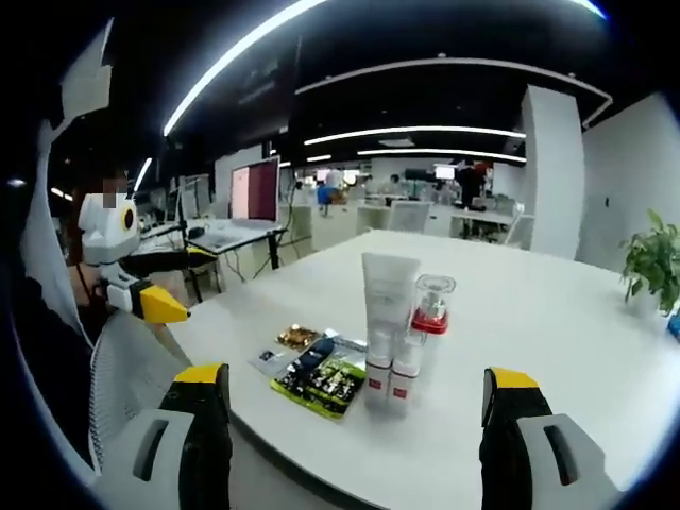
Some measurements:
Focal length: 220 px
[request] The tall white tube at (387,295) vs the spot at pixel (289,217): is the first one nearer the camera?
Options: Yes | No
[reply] Yes
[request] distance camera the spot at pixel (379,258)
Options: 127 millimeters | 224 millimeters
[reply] 224 millimeters
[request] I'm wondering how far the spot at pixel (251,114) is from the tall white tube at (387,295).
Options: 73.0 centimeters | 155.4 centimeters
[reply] 73.0 centimeters
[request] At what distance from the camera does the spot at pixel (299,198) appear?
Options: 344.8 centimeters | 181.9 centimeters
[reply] 344.8 centimeters
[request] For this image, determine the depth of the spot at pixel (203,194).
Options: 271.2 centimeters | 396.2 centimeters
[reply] 396.2 centimeters
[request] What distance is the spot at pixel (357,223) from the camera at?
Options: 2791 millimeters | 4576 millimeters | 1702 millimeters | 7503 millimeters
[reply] 2791 millimeters
